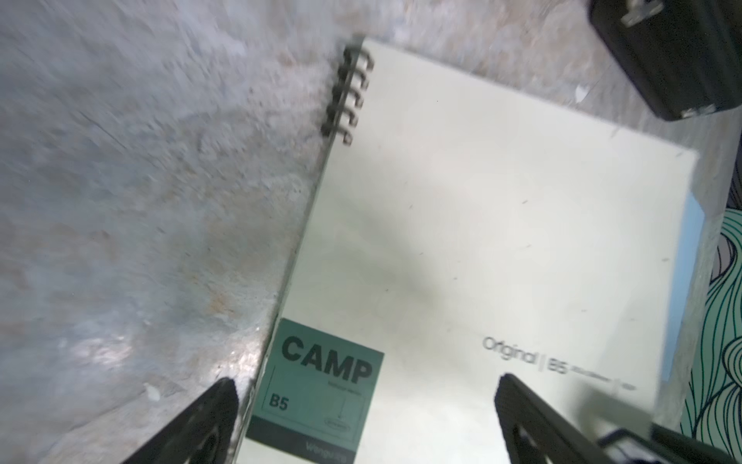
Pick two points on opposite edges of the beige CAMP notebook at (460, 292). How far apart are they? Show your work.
Real size ~ 19.9 cm
Edge pixels: (300, 250), (662, 346)
Size in pixels = sqrt((662 - 300)**2 + (346 - 250)**2) = 375 px
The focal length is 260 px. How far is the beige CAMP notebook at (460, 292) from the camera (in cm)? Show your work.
Depth = focal length * real size / size in pixels = 260 * 19.9 / 375 = 13.8 cm
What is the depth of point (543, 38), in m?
0.215
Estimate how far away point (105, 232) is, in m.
0.102
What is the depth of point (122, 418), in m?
0.109
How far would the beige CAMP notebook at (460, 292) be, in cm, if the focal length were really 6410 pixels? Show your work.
Depth = focal length * real size / size in pixels = 6410 * 19.9 / 375 = 340.2 cm
